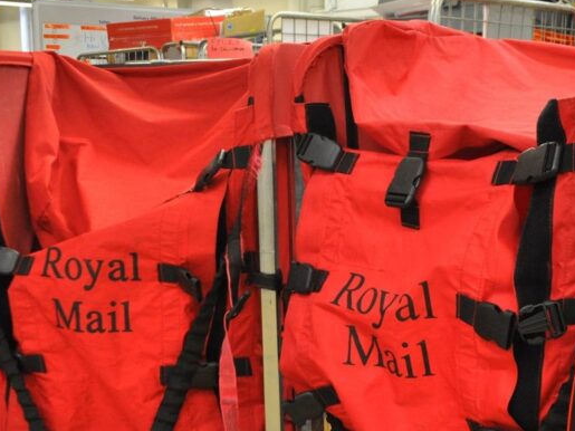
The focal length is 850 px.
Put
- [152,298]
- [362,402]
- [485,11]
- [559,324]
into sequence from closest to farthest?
1. [559,324]
2. [362,402]
3. [152,298]
4. [485,11]

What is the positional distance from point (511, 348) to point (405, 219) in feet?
1.15

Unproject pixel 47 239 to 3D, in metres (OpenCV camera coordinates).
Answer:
(-0.62, 0.06, 2.24)

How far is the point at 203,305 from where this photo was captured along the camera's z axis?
206 cm

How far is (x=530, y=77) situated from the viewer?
2081mm

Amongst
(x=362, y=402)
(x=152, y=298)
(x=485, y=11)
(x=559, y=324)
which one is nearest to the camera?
(x=559, y=324)

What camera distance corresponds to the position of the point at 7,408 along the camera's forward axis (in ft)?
7.21

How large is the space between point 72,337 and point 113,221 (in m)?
0.31

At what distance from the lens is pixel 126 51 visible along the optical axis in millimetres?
4982

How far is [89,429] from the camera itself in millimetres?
2131

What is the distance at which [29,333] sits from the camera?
2123 millimetres

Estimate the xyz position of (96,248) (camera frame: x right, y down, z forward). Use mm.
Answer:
(-454, 80, 2061)

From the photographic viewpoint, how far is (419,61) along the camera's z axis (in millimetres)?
1988

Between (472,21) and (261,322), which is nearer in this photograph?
(261,322)

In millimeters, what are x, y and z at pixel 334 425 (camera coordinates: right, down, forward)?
(101, 455, 1825)

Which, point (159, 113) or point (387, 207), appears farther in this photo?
point (159, 113)

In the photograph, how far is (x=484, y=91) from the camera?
1.97m

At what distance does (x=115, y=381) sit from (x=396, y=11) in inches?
113

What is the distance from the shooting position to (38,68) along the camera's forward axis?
7.44ft

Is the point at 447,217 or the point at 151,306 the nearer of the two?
the point at 447,217

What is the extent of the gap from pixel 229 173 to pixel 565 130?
85 cm

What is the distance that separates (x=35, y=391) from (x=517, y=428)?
1224 mm

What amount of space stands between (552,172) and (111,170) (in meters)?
1.26
